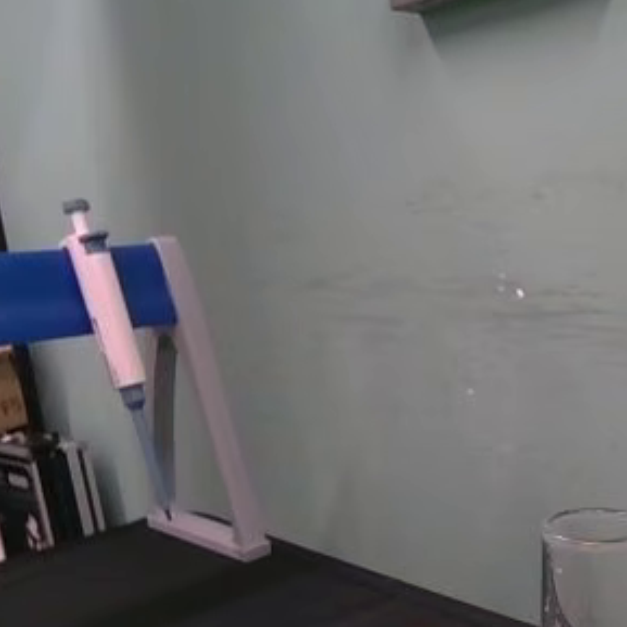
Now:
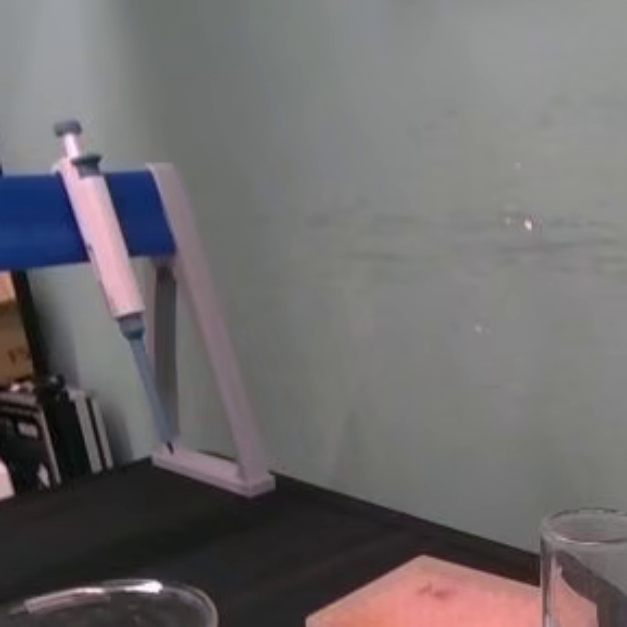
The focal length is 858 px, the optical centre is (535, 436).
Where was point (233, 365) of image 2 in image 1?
[231, 432]
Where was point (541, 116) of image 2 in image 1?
[533, 190]
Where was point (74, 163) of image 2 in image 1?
[81, 240]
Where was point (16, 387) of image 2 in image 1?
[7, 438]
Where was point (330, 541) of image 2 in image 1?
[326, 609]
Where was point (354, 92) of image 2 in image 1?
[352, 161]
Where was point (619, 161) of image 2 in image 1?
[608, 235]
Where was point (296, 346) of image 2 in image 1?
[290, 403]
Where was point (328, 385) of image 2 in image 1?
[321, 442]
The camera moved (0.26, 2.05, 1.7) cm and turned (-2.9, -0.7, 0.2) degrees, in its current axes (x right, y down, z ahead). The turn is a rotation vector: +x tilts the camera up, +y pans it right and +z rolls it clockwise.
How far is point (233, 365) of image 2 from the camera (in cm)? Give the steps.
In image 1: (231, 432)
Lens distortion: small
With the camera's turn undone = (231, 432) rotated by (2.9, 0.7, -0.2) degrees = (242, 390)
Shift in y = 390 - 365 = 25 px
Pixels from centre = 390 - 436 = -46 px
Depth = (focal length × move down - pixels from centre × move ahead) / shift = (858 × 2.05 - (-46) × 1.7) / 25 = (1758.9 - (-78.2)) / 25 = 1837.1 / 25 = 73.5 cm
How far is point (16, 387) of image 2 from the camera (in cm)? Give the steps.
In image 1: (7, 438)
Lens distortion: too large to triangulate
Estimated depth ≈ 169.4 cm
